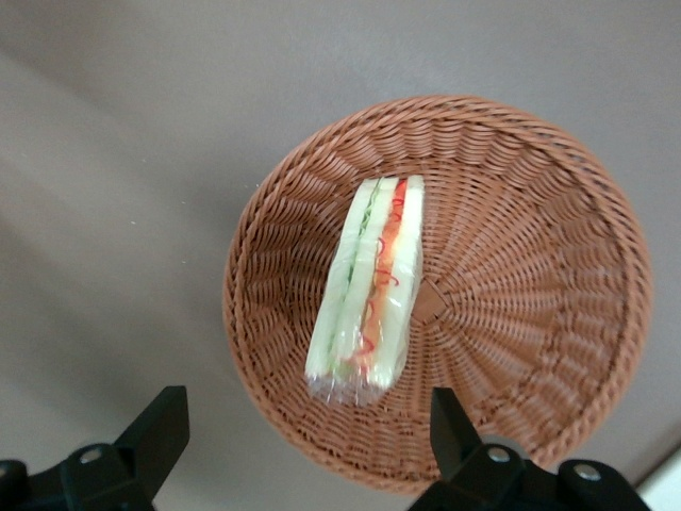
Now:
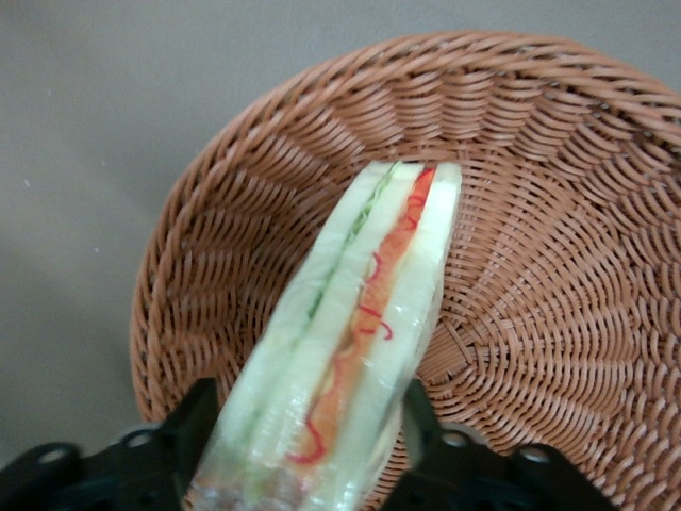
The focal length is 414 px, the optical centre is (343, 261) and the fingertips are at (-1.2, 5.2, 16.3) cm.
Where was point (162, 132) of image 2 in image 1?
[221, 176]
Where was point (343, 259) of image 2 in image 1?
[360, 244]
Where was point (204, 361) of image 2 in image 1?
[269, 326]
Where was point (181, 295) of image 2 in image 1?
[252, 282]
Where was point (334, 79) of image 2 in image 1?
[335, 135]
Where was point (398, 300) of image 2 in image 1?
[398, 263]
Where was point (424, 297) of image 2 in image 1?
[412, 259]
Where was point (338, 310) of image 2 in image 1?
[365, 274]
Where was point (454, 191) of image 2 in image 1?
[421, 193]
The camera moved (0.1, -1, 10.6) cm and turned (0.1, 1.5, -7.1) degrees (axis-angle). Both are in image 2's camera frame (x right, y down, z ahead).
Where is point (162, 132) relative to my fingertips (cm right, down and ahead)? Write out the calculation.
Same point in image 1: (221, 176)
Lens distortion: small
With the camera's turn undone = (221, 176) rotated by (-0.1, -1.5, 7.1) degrees = (221, 161)
Parallax in x = 221 - 162 = 59 px
Pixels from centre = 221 - 343 = -122 px
Depth = (focal length * move right - pixels from centre * move ahead) / parallax = (414 * 0.1 - (-122) * 10.6) / 59 = (41.4 - (-1293.2)) / 59 = 1334.6 / 59 = 22.6 cm
Right of the camera = (x - centre x) * depth / focal length = (162 - 343) * 22.6 / 414 = -9.9 cm
Down from the camera = (y - centre y) * depth / focal length = (132 - 261) * 22.6 / 414 = -7.0 cm
Offset = (right, down, depth) - fingertips = (-9.9, -7.0, 22.6) - (-1.2, 5.2, 16.3) = (-8.7, -12.2, 6.3) cm
Between the fingers? no
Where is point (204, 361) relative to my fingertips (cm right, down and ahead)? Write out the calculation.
Same point in image 1: (269, 326)
Lens distortion: small
With the camera's turn undone = (269, 326) rotated by (-0.1, -1.5, 7.1) degrees = (250, 317)
Parallax in x = 250 - 204 = 46 px
Pixels from centre = 250 - 343 = -93 px
Depth = (focal length * move right - pixels from centre * move ahead) / parallax = (414 * 0.1 - (-93) * 10.6) / 46 = (41.4 - (-985.8)) / 46 = 1027.2 / 46 = 22.3 cm
Right of the camera = (x - centre x) * depth / focal length = (204 - 343) * 22.3 / 414 = -7.5 cm
Down from the camera = (y - centre y) * depth / focal length = (361 - 261) * 22.3 / 414 = 5.4 cm
Offset = (right, down, depth) - fingertips = (-7.5, 5.4, 22.3) - (-1.2, 5.2, 16.3) = (-6.3, 0.2, 6.0) cm
Between the fingers? no
